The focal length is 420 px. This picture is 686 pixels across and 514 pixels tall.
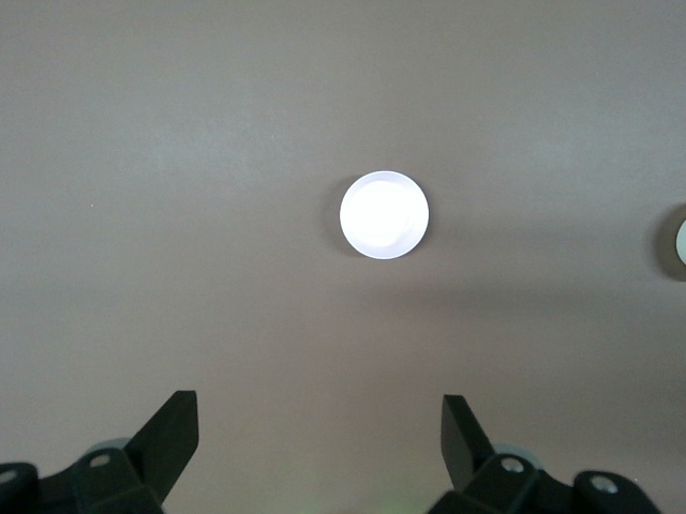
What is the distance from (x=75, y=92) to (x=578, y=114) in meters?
0.706

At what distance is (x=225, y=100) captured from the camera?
578 mm

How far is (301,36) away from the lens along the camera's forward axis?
56.4 cm

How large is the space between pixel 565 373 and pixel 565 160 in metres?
0.323

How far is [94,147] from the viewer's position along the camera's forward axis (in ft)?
1.934

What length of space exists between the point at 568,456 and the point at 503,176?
0.459 m

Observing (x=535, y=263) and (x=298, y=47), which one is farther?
(x=535, y=263)

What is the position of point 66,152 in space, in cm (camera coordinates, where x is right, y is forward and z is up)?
(-40.1, 59.1, 15.7)

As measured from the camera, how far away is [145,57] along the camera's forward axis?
0.569 meters

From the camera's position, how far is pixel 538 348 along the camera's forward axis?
2.075 feet

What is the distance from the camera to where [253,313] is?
62.8 cm

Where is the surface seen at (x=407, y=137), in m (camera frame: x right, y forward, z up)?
(0.087, 0.586, 0.175)

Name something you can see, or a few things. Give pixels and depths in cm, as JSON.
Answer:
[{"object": "pink bowl", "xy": [384, 214], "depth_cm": 59.9}]

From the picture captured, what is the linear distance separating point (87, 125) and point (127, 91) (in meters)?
0.076

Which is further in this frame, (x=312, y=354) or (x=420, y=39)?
(x=312, y=354)

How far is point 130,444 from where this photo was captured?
0.117 metres

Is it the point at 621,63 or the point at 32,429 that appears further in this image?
the point at 32,429

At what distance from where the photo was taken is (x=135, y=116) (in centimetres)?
58.2
